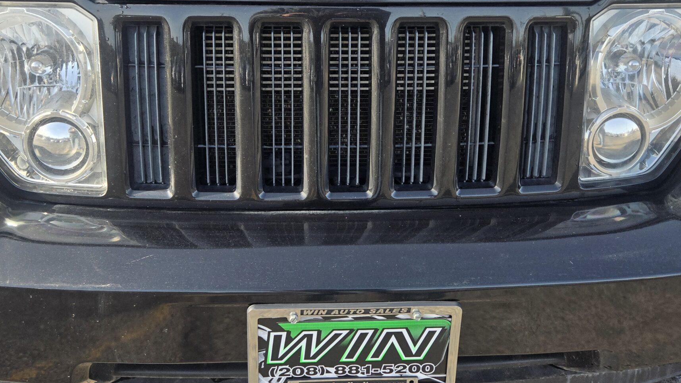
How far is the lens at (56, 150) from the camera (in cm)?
114.6
